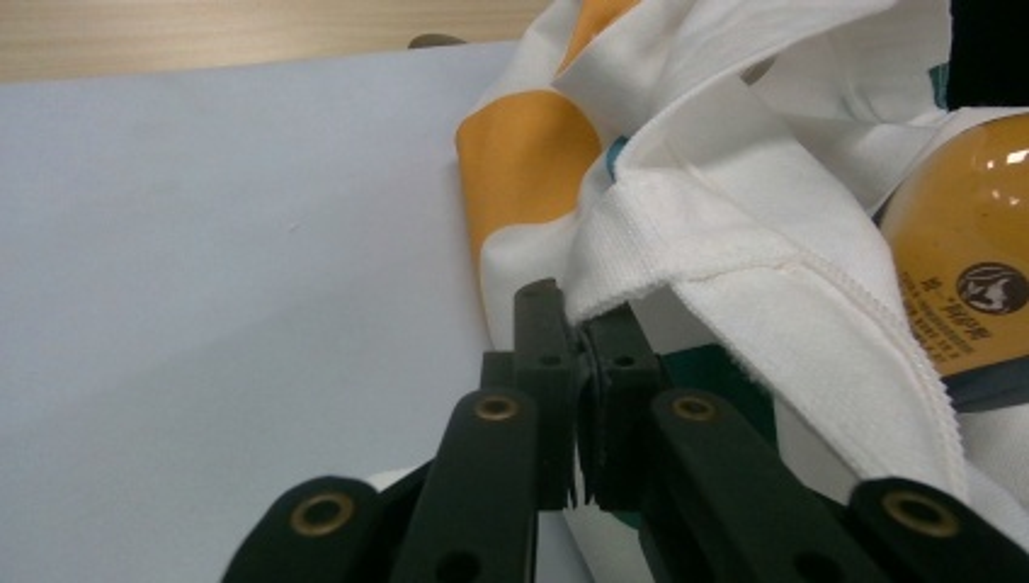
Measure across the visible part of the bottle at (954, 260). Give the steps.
Physical size: about 5.2 cm
Edges: (954, 137), (954, 377)
Size in pixels = 377 - 137 = 240 px
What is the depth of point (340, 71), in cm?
24.9
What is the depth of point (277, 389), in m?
0.162
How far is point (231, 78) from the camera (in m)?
0.226
